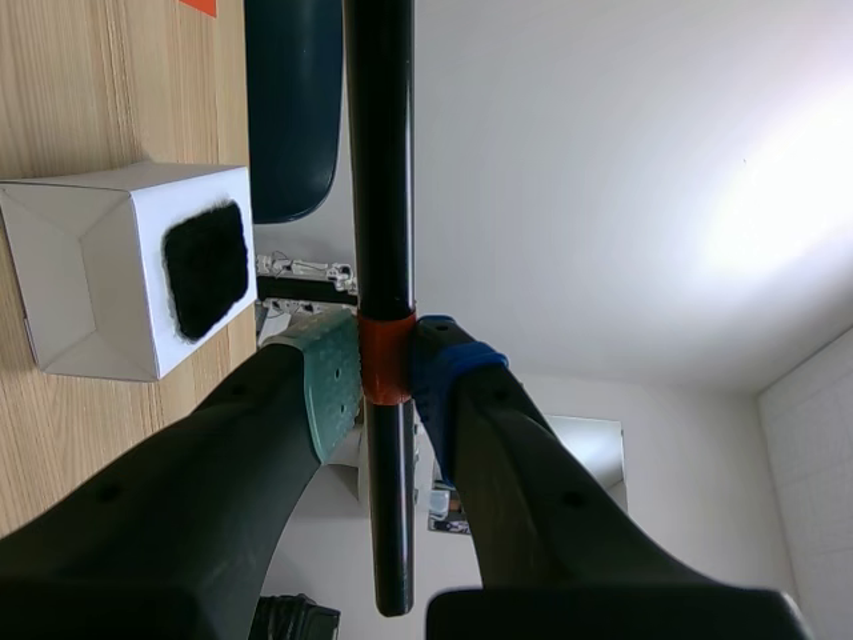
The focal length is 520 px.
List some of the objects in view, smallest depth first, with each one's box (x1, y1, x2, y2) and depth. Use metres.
white cardboard box: [0, 163, 256, 381]; 0.283 m
dark blue chair: [244, 0, 343, 224]; 0.615 m

